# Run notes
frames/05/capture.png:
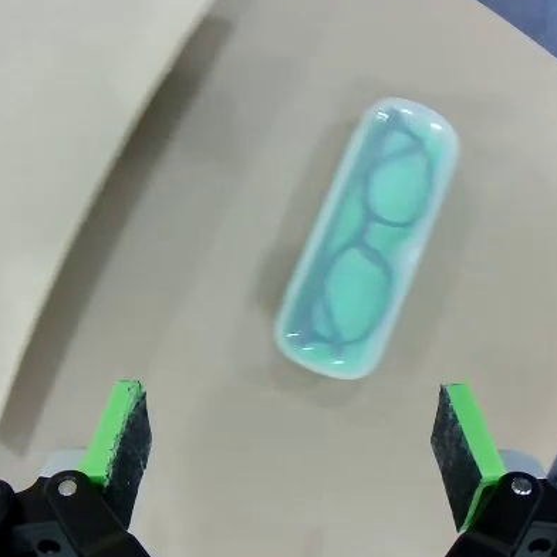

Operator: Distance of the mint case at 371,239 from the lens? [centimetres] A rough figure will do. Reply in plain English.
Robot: The distance between the lens and the mint case at 371,239 is 30 centimeters.
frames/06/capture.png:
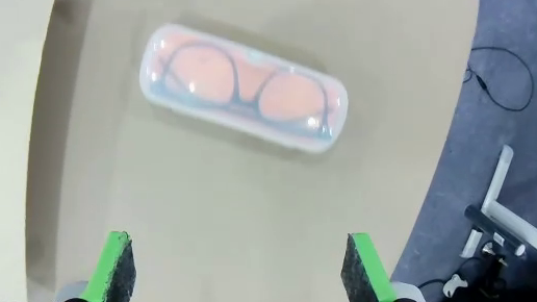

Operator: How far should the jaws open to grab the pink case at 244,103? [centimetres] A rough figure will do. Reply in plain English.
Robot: The real-world width of the pink case at 244,103 is close to 6 centimeters.
